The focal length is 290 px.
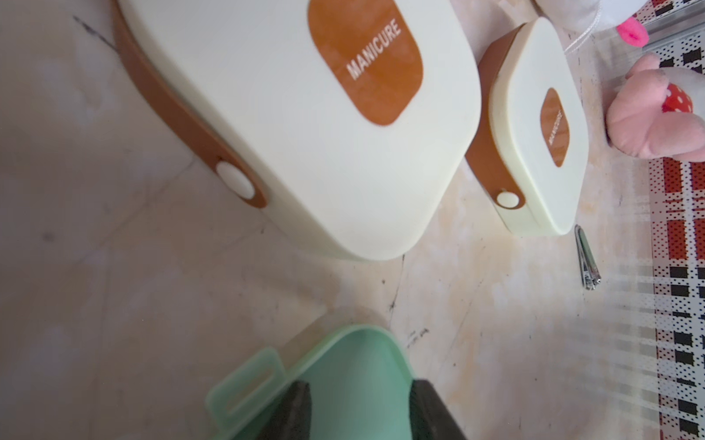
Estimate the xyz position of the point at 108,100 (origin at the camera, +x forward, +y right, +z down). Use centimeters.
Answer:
(7.4, -5.9, -2.7)

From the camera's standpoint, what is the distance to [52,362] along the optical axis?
0.212 ft

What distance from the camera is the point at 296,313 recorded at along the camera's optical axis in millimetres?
100

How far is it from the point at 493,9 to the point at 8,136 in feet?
0.790

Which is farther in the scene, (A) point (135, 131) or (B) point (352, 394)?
(B) point (352, 394)

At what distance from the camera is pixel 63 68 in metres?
0.070

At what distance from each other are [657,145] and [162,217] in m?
0.446

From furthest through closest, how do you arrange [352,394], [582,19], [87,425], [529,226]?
[582,19], [529,226], [352,394], [87,425]

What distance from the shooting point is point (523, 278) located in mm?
202

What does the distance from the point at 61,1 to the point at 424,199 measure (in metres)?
0.105

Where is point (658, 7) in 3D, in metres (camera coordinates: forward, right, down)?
(0.521, 0.538, -0.350)

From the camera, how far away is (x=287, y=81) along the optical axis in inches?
2.91

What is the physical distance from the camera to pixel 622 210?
383mm

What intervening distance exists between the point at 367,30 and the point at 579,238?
0.924 ft

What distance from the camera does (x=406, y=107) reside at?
0.325 ft

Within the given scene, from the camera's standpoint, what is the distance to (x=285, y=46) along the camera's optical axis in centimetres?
7.4

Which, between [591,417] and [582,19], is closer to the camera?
[582,19]

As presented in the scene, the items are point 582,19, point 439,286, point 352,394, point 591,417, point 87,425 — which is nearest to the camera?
point 87,425

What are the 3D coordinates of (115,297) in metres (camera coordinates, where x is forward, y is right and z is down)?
(0.072, -0.057, 0.018)

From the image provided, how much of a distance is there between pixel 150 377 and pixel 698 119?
0.458 m

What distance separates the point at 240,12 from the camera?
2.67 inches

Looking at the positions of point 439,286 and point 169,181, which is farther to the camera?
point 439,286

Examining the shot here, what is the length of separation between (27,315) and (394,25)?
0.390ft
